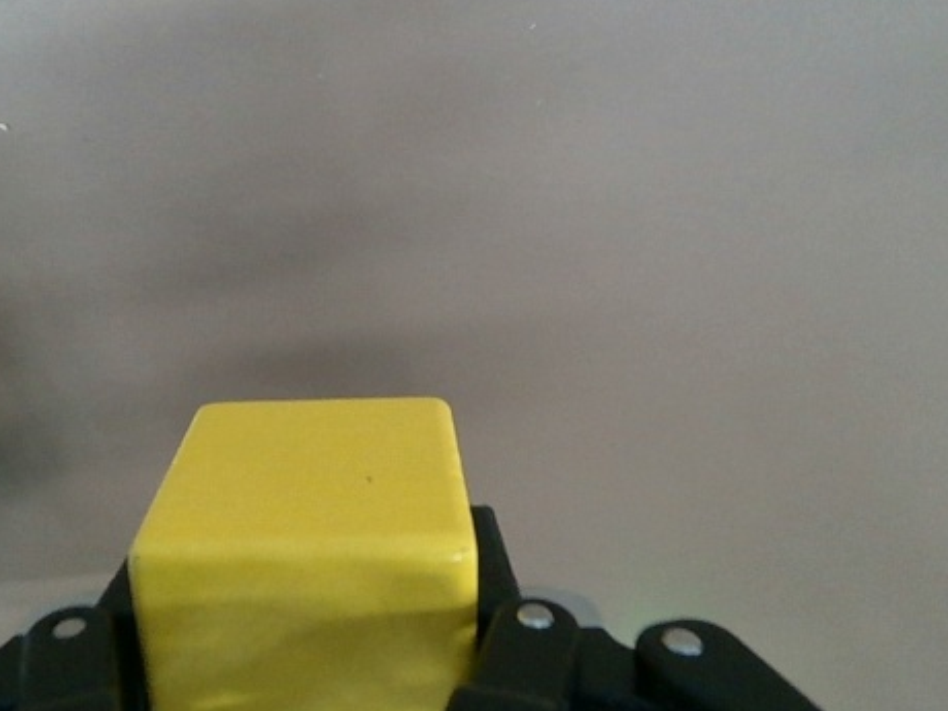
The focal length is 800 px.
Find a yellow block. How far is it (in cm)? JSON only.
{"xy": [303, 553], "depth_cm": 11.4}
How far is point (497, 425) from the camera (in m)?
0.509
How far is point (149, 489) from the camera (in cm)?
56.8
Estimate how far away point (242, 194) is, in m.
0.462
